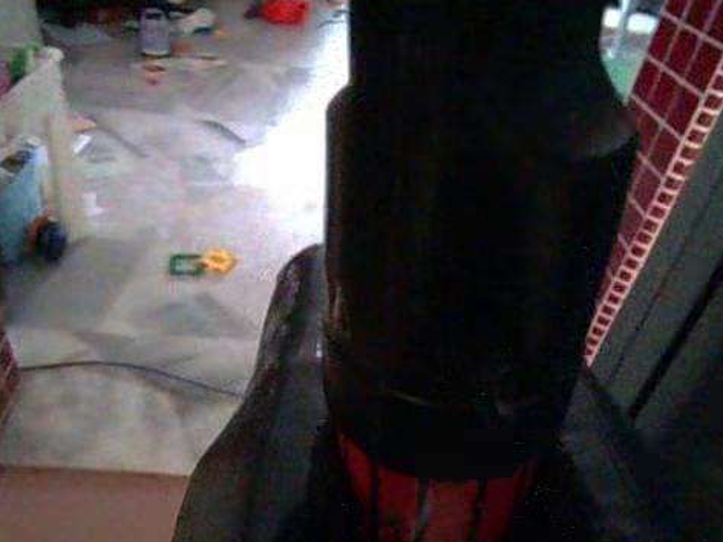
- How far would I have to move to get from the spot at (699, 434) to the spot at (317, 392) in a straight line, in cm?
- Around 89 cm, point to point.
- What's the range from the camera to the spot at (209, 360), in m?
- It's about 1.08 m away.
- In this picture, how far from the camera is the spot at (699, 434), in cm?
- I'd say 81 cm.
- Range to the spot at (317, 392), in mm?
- Around 70 mm.
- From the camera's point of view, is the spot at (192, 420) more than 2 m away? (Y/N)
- N
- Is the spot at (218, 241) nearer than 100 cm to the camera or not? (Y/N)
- N
